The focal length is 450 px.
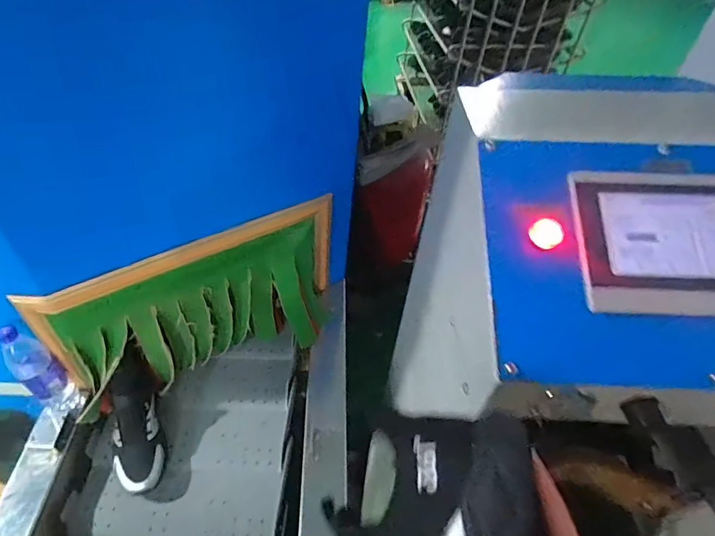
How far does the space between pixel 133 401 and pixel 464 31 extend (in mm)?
2164

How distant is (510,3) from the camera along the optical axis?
2.109 meters

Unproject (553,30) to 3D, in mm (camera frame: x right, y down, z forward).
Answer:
(948, -1165, 2297)

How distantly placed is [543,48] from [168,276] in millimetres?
2293

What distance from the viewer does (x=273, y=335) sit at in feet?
3.408

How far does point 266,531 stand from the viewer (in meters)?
0.784

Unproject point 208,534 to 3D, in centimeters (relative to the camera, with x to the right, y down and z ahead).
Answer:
(-26.9, 47.8, 77.6)

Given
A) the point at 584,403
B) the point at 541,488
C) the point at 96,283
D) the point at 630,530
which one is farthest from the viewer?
the point at 630,530

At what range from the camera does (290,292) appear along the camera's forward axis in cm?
97.7

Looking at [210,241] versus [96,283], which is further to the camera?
[210,241]

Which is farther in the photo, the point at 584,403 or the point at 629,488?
the point at 629,488

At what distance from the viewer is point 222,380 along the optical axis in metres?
0.962

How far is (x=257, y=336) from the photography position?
102.0 cm

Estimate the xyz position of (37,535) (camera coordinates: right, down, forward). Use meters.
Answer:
(-0.542, 0.453, 0.703)

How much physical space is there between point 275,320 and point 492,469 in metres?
0.773

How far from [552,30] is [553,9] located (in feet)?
0.320

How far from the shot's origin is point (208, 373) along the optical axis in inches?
38.01

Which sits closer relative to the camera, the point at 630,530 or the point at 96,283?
the point at 96,283

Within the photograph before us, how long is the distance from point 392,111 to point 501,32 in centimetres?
101.8

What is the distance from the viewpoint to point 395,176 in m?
1.656

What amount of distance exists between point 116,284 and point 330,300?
0.485 meters

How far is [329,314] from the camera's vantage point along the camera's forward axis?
3.527 feet

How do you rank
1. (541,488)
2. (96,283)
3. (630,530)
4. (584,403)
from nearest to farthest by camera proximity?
(541,488) → (584,403) → (96,283) → (630,530)
